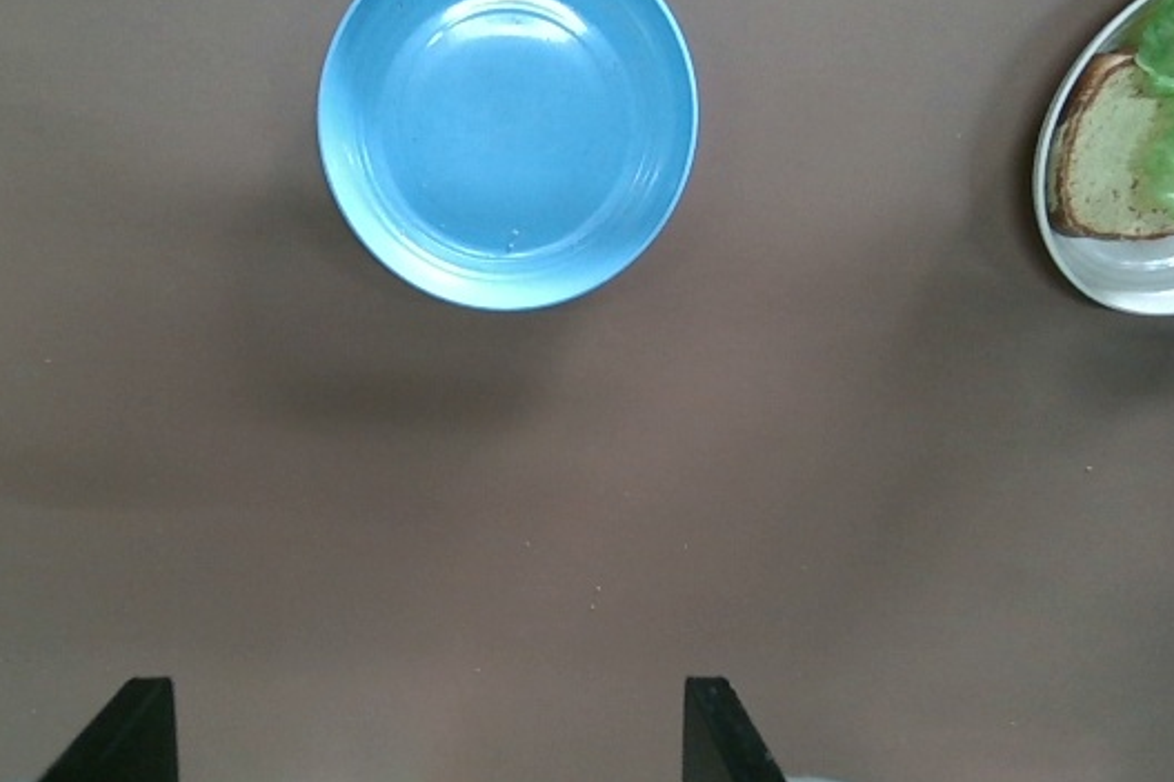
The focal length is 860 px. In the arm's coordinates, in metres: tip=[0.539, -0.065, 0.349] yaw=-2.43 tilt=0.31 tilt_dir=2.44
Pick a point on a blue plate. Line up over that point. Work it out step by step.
Blue plate: at (508, 98)
Spot straight below the gripper: (436, 242)
Offset right in the picture ≈ 0.041 m
Offset up in the picture ≈ 0.077 m
Picture right, in the arm's axes = (cos(yaw), sin(yaw)) = (cos(-2.43), sin(-2.43)) = (-0.757, -0.653)
Picture up, in the arm's axes = (-sin(yaw), cos(yaw)) = (0.653, -0.757)
Move = offset right · picture right + offset up · picture up = 0.041 · (-0.757, -0.653) + 0.077 · (0.653, -0.757) = (0.019, -0.085) m
Target = tip + move = (0.539, -0.065) + (0.019, -0.085) = (0.558, -0.150) m
Distance to move = √(0.019² + (-0.085)²) = 0.087 m
Lined up already (within 0.02 m)? 0.087 ≥ 0.02, so no
